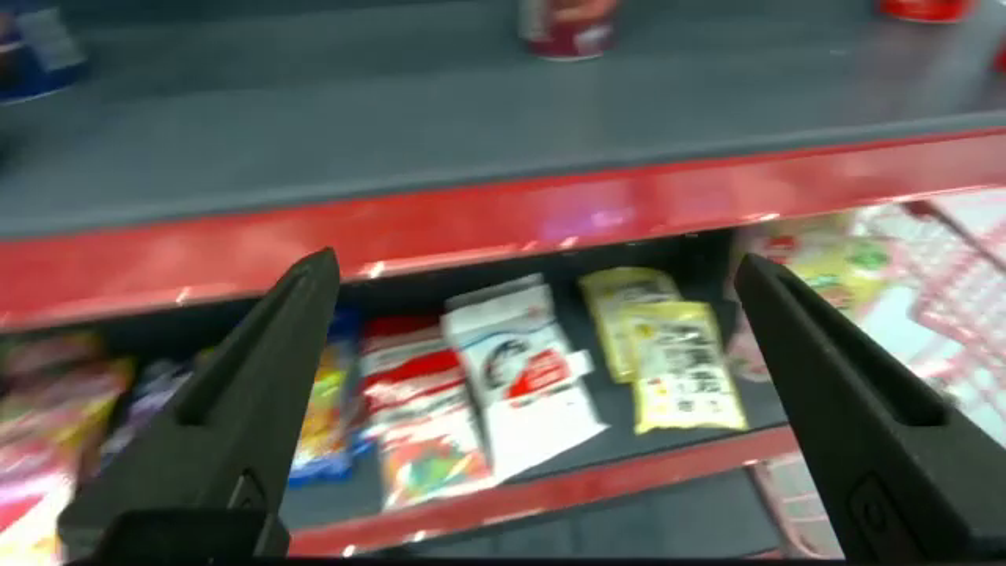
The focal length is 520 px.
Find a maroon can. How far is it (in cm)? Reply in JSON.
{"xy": [563, 44], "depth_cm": 37.8}
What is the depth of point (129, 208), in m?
0.261
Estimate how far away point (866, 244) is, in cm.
58.0
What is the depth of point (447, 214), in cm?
27.8
